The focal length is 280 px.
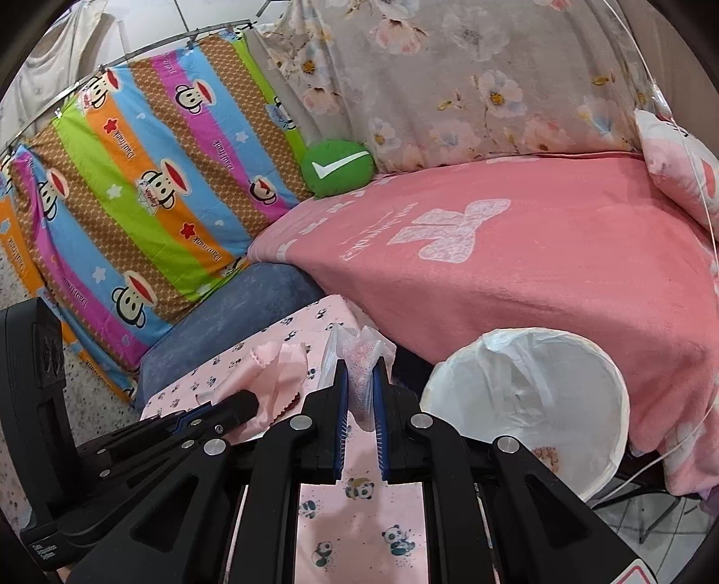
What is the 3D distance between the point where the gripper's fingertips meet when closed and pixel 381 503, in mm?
203

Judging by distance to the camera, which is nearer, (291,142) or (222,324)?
(222,324)

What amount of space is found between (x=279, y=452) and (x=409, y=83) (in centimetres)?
112.1

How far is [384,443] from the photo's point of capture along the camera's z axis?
0.243 ft

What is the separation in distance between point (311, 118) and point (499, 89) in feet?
2.949

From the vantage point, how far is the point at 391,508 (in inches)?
8.91

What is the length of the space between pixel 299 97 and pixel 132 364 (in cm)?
140.3

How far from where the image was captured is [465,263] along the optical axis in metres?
0.440

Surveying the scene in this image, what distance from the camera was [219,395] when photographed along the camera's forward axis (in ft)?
0.488

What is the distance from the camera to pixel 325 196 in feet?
4.245

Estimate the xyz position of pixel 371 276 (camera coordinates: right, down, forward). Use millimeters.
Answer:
(21, -55, 583)

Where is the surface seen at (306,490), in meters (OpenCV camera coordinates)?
(-0.066, 0.226, 0.276)

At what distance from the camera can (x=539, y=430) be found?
0.375m

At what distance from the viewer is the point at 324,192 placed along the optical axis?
1.271 m

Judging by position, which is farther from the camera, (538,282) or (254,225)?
(254,225)

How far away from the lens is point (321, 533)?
0.737 ft

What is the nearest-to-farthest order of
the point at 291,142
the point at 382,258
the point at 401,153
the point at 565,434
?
the point at 565,434, the point at 382,258, the point at 401,153, the point at 291,142

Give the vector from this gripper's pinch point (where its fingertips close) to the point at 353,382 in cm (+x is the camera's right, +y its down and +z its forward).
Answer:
(-0.4, -0.2, -1.3)

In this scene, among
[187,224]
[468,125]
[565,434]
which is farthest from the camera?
[187,224]

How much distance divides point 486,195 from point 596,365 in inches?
20.10

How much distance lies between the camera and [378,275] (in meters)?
0.565

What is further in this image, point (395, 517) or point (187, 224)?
point (187, 224)

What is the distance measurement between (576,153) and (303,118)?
1197mm

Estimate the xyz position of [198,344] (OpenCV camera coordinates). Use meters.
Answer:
(-0.495, 0.128, 0.742)

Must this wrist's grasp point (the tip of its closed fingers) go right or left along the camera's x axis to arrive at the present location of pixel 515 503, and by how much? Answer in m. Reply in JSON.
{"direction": "right", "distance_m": 0.035}

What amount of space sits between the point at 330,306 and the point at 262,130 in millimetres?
992

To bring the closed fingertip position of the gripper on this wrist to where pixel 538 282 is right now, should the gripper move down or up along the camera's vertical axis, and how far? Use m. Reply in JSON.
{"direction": "up", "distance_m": 0.065}
